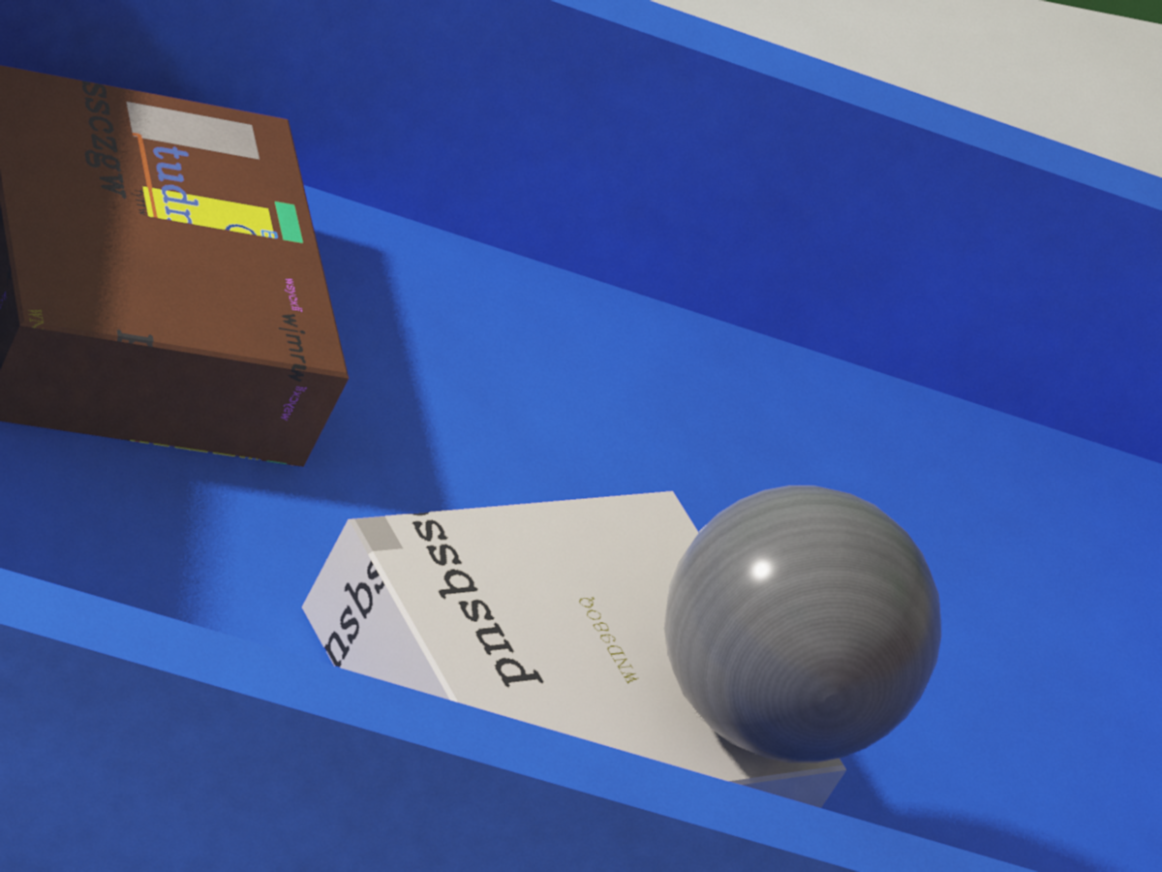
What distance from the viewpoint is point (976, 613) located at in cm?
96.3

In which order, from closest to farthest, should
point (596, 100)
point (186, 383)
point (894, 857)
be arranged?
1. point (894, 857)
2. point (186, 383)
3. point (596, 100)

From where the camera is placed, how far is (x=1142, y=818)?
0.93m

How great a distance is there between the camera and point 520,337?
0.97 meters

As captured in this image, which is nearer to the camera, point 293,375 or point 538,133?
point 293,375

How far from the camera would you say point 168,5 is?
94.1 cm

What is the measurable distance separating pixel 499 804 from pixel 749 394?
24.7 centimetres

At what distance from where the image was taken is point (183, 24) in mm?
944

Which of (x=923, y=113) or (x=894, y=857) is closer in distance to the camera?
(x=894, y=857)

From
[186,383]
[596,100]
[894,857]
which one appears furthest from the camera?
[596,100]

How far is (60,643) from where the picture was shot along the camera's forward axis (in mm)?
731

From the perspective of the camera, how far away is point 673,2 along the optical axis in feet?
3.62

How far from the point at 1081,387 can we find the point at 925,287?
52 mm

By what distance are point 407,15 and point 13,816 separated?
0.26 m

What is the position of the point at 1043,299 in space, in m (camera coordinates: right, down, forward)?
(0.113, -0.033, 1.001)

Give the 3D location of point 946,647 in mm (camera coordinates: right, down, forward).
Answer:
(84, 49, 950)

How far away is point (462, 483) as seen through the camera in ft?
3.02

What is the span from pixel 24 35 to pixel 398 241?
10.1 centimetres

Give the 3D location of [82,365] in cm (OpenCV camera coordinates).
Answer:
(-10.5, -1.5, 86.6)

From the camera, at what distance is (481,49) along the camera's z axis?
3.116ft

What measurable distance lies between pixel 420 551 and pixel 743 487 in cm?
12.9

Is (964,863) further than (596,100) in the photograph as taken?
No

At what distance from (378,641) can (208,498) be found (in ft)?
0.20
